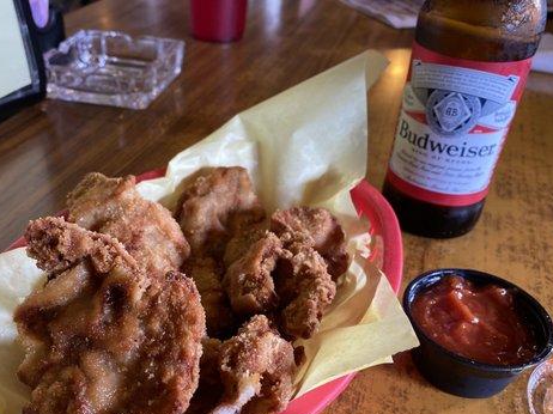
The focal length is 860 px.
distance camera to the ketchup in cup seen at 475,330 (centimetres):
38.9
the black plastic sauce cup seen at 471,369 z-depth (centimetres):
36.8
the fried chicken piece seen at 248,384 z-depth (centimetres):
33.2
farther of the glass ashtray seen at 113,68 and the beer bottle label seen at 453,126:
glass ashtray
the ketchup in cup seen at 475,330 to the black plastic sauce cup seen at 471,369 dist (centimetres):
2.6
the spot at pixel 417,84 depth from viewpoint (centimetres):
43.8
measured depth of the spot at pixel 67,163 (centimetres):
54.1
